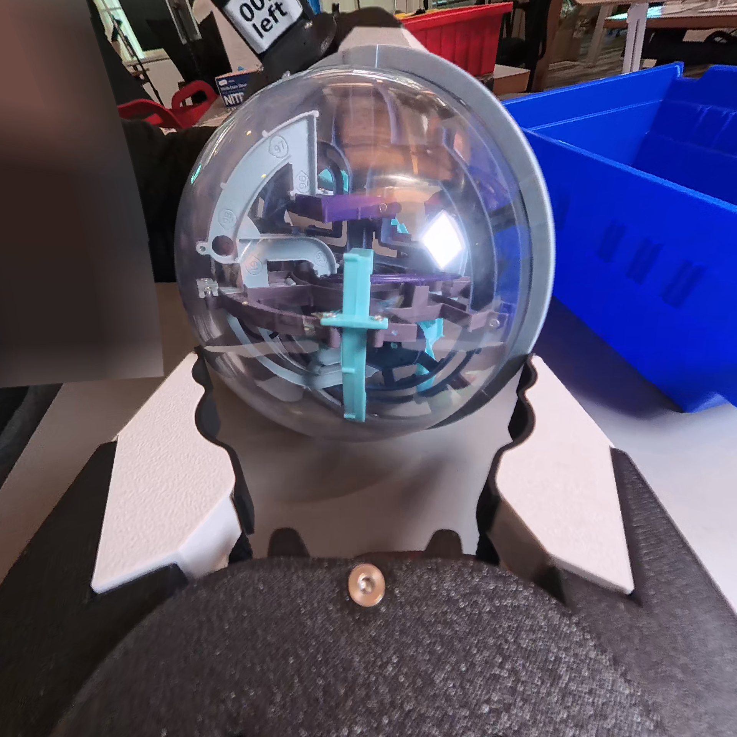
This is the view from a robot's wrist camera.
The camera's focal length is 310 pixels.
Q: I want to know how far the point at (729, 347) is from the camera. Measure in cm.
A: 14.1 cm.
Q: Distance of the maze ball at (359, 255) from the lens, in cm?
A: 9.6 cm.
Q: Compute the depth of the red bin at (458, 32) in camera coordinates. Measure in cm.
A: 64.1 cm.
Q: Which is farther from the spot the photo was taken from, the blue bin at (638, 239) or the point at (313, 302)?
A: The blue bin at (638, 239).
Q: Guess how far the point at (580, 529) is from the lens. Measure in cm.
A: 6.1 cm.
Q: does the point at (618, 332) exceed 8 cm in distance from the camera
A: Yes.
